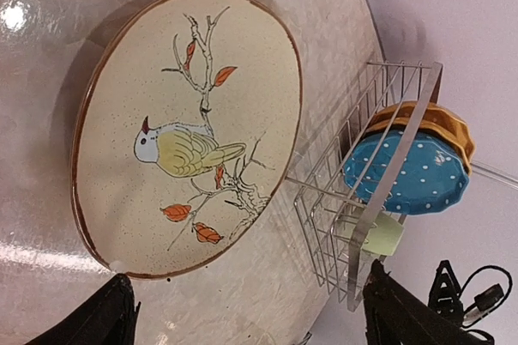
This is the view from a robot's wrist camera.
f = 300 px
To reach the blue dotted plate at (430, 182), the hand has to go right.
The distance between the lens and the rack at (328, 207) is 483 mm.
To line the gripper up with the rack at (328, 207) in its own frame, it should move 139 mm right and 226 mm down.
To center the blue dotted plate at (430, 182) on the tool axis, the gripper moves 280 mm right and 143 mm down.
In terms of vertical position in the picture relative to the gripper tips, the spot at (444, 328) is further down.
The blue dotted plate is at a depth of 393 mm.
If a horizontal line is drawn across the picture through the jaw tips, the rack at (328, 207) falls above it.
